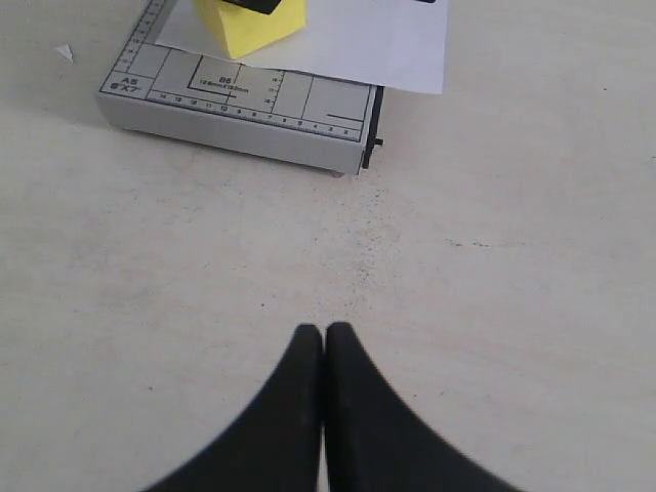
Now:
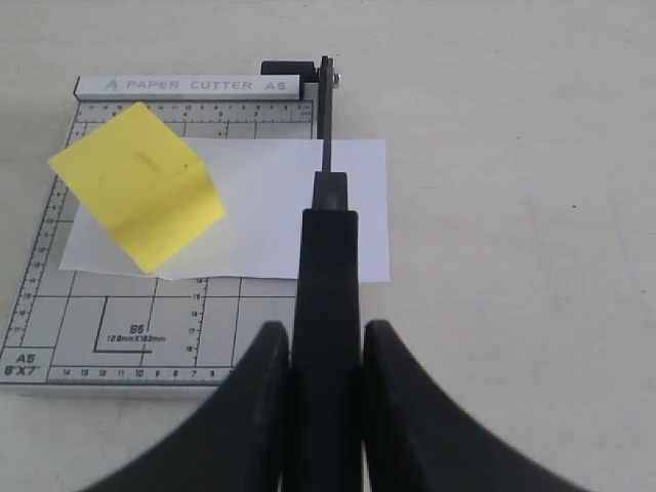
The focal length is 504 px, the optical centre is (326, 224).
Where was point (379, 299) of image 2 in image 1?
[425, 123]
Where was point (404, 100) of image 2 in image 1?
out of view
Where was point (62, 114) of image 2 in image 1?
out of view
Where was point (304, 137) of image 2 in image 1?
out of view
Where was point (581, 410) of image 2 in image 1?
[586, 227]
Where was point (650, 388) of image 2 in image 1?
[648, 223]
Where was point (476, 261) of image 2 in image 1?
[513, 112]
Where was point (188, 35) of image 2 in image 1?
out of view
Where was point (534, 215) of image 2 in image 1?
[569, 89]
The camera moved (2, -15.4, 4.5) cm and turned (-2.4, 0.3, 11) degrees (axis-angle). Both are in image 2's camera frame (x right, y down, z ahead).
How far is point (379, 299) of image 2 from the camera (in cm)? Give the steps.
Same point in image 1: (425, 123)
Lens distortion: small
With the camera's turn undone = (425, 123) rotated by (2.4, -0.3, -11) degrees = (400, 84)
Disparity in y = 84 - 299 = -215 px
Pixels from centre = 84 - 224 = -140 px
Depth = (focal length · move down - pixels from centre · move ahead) / disparity = (504 · (-15.4) - (-140) · 4.5) / (-215) = (-7761.6 - (-630)) / (-215) = -7131.6 / (-215) = 33.2 cm
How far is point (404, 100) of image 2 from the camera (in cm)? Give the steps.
Same point in image 1: out of view, so can't triangulate
Depth by eye ≈ 41.5 cm
